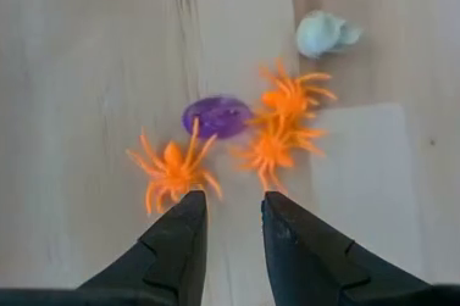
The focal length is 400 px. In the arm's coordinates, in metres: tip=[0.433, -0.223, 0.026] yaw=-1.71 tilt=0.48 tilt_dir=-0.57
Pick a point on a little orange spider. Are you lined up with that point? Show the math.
Little orange spider: at (177, 174)
Spot straight below the gripper: (214, 204)
Error right in the picture ≈ -0.013 m
Error up in the picture ≈ 0.010 m
Picture right, in the arm's axes = (cos(yaw), sin(yaw)) = (cos(-1.71), sin(-1.71)) = (-0.139, -0.990)
Picture up, in the arm's axes = (-sin(yaw), cos(yaw)) = (0.990, -0.139)
Move = error right × picture right + error up × picture up = -0.013 × (-0.139, -0.990) + 0.010 × (0.990, -0.139) = (0.012, 0.011) m
New position = tip + move = (0.433, -0.223) + (0.012, 0.011) = (0.445, -0.212) m
Length of the move = √(0.012² + 0.011²) = 0.016 m
Lined up (within 0.02 m)? 0.016 < 0.02, so yes
